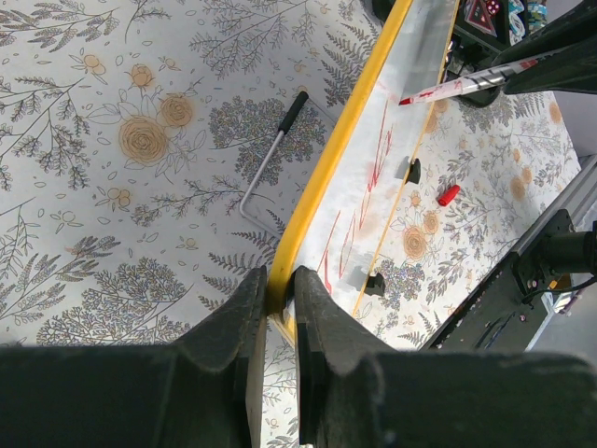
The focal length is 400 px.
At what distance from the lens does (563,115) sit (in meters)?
0.821

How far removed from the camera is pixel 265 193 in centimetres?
38.5

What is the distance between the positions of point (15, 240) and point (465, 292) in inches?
19.55

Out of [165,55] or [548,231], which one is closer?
[165,55]

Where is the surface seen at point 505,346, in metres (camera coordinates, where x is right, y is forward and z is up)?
(0.287, 0.558, -0.171)

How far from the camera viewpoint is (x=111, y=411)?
0.100ft

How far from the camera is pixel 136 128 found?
0.326 m

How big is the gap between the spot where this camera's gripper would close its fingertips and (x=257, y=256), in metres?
0.225

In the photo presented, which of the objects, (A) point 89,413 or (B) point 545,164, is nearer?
(A) point 89,413

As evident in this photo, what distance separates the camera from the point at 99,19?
32.1cm

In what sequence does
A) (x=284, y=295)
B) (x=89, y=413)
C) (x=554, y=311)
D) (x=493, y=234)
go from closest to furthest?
(x=89, y=413) → (x=284, y=295) → (x=493, y=234) → (x=554, y=311)

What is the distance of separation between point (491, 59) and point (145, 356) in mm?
641

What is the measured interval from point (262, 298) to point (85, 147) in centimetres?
25.8

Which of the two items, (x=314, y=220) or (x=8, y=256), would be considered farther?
(x=8, y=256)

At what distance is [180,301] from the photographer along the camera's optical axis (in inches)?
12.90

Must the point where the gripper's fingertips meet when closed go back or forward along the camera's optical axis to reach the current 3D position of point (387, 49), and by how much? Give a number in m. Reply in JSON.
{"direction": "forward", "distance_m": 0.019}

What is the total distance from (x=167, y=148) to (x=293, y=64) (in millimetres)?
171

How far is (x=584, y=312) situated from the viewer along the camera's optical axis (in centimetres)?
69.7

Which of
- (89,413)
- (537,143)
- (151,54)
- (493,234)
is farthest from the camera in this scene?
(537,143)

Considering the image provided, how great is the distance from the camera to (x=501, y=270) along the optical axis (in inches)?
22.73

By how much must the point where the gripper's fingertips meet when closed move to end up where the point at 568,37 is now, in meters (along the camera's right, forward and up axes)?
(0.146, 0.062, 0.118)

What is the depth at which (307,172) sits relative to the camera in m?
0.415

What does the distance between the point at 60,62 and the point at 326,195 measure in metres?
0.272

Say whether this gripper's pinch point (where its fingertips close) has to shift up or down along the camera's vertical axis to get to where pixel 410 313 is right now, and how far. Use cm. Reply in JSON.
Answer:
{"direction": "down", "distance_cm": 8.4}

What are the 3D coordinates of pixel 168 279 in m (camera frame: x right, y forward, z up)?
(-0.107, 0.325, -0.045)

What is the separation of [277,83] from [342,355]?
14.86 inches

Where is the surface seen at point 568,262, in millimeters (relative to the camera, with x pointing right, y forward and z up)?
(405, 603, -58)
